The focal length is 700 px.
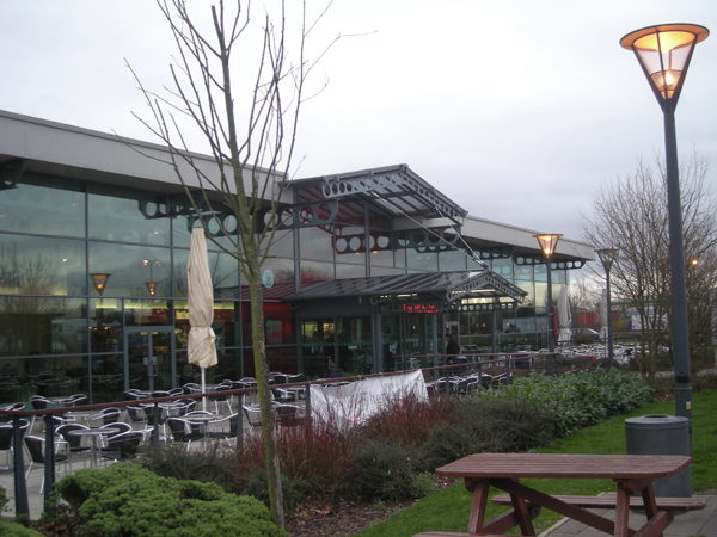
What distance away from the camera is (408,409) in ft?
30.9

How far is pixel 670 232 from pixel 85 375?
44.9ft

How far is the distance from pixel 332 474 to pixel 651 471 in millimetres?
3826

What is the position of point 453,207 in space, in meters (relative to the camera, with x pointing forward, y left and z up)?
(23.77, -3.23, 2.09)

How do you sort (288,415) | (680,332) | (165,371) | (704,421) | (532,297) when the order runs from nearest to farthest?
(680,332) → (288,415) → (704,421) → (165,371) → (532,297)

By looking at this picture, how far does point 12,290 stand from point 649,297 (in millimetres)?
15245

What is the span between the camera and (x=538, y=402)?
35.7 feet

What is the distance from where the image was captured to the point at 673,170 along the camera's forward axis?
20.3ft

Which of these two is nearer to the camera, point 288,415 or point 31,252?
point 288,415

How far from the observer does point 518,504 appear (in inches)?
195

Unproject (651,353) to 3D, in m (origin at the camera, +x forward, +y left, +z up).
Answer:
(17.58, -7.38, -2.15)

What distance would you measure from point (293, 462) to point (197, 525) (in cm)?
269

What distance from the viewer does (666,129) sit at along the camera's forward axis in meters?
6.32

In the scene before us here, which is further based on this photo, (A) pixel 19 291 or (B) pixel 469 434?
(A) pixel 19 291

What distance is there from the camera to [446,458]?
28.4 ft

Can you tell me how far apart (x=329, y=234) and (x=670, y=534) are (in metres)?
18.7

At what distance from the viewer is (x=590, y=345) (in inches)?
1230

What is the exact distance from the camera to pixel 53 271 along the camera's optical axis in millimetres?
15805

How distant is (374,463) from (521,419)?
3.42 m

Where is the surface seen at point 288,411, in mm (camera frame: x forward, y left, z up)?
(8898, 890, -1818)

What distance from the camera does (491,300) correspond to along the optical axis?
3169cm

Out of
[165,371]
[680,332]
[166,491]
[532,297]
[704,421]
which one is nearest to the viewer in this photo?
[166,491]

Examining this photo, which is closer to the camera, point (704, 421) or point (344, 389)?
point (344, 389)
